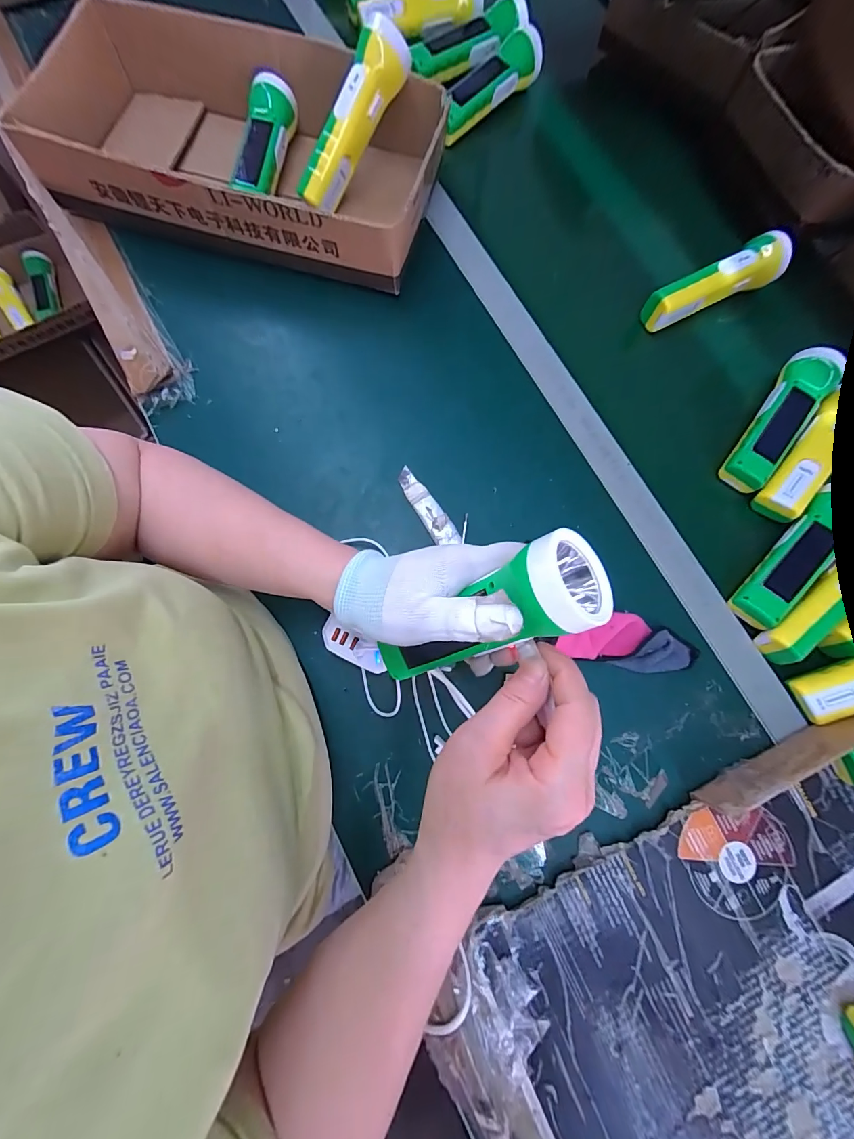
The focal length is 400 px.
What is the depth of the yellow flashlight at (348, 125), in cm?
43.3
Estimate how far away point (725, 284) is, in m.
0.45
